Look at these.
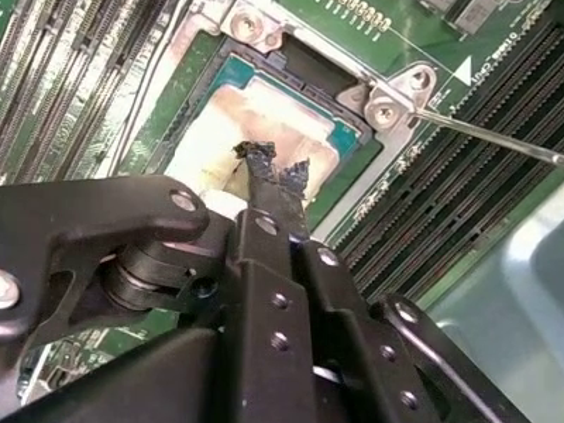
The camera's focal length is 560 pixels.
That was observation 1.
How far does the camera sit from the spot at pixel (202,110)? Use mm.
156mm
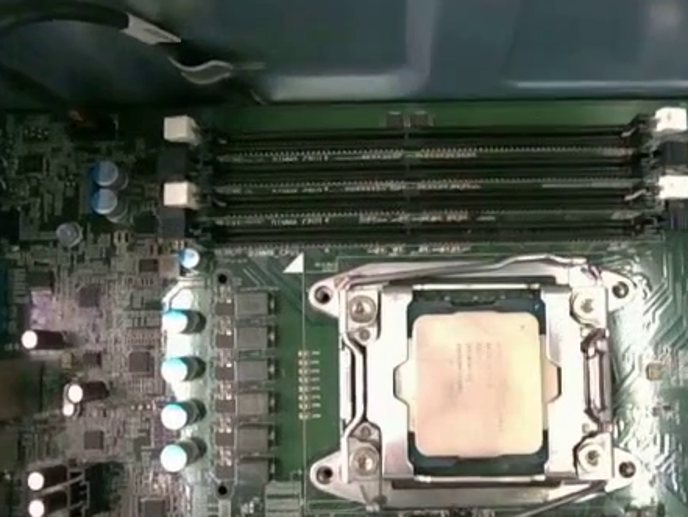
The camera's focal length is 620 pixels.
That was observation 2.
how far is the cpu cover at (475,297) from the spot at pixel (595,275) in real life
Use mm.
38mm
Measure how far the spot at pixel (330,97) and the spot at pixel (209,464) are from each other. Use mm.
123mm
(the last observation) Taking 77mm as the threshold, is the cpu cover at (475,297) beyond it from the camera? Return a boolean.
True
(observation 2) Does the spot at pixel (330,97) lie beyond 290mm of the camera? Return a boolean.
False
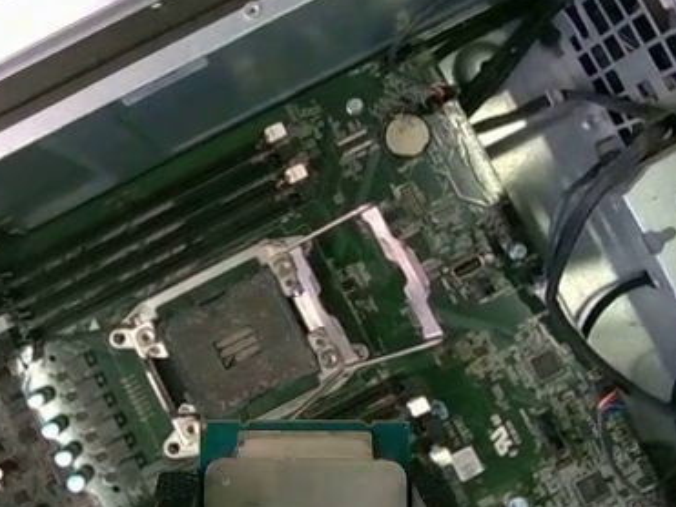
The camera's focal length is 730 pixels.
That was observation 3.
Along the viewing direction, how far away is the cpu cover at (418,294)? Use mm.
284mm
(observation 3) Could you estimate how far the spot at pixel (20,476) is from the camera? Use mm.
321mm
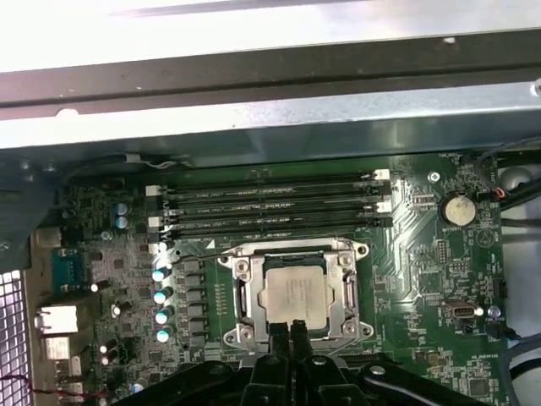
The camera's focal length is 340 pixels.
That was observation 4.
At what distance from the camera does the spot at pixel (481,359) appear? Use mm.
228mm
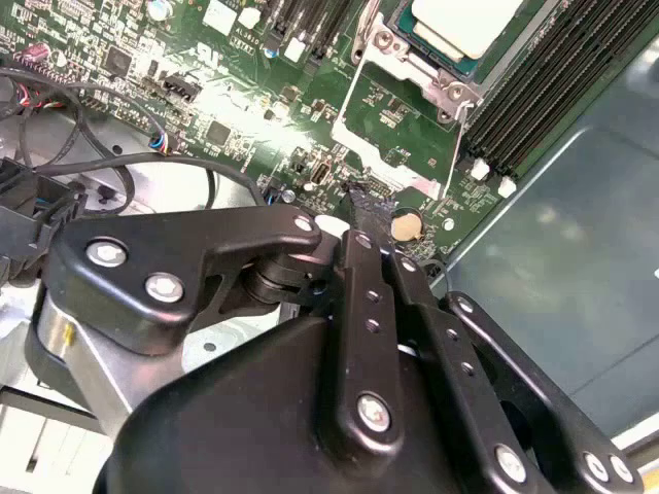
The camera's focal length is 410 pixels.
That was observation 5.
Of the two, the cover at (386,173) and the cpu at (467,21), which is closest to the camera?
The cpu
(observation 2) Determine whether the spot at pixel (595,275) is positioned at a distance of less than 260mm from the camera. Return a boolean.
True
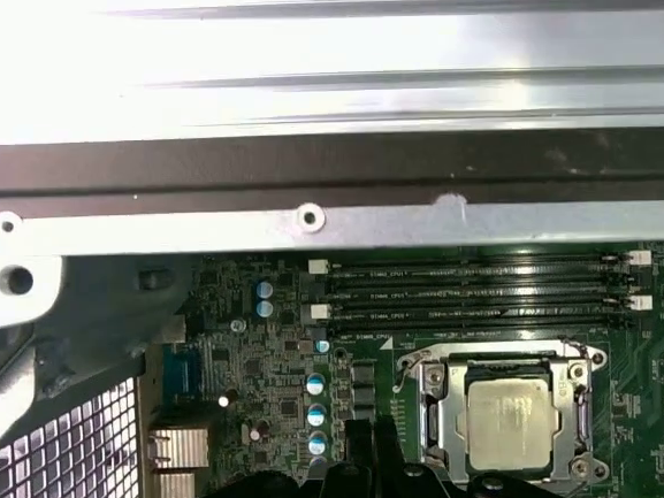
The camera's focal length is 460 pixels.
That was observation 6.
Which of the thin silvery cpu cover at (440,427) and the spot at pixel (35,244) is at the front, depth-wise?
The spot at pixel (35,244)
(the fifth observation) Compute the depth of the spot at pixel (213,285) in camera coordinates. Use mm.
97mm
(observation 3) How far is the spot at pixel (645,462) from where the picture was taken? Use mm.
348mm
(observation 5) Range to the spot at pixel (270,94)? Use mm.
215mm
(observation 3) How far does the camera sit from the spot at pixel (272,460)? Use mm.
153mm
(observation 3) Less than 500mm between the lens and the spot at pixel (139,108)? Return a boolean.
True
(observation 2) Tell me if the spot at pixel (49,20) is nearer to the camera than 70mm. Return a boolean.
False
